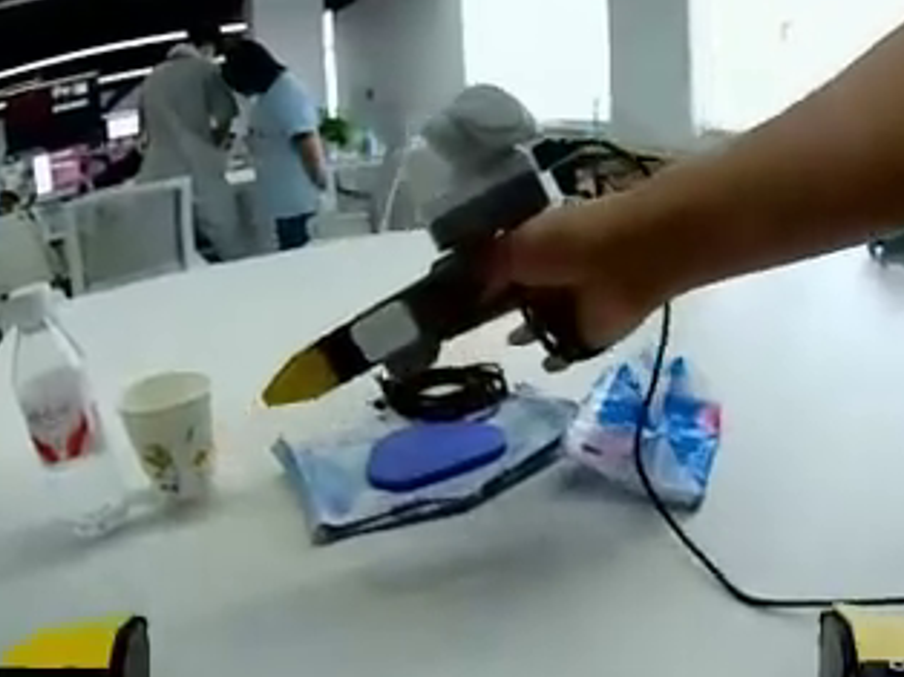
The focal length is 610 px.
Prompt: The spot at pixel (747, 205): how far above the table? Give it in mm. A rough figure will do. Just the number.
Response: 207

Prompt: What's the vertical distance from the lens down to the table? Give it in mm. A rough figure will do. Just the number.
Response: 245

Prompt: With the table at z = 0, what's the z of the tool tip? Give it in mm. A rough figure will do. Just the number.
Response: 149

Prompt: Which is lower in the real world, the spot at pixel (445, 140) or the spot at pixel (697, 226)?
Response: spot at pixel (697, 226)

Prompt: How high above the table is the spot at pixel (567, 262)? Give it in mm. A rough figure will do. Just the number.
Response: 175

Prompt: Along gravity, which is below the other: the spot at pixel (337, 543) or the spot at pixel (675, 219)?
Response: spot at pixel (337, 543)

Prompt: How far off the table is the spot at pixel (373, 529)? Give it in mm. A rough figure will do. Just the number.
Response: 0

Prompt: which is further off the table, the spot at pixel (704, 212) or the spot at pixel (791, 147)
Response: spot at pixel (791, 147)

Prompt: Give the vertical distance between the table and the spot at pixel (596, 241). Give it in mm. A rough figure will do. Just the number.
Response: 185

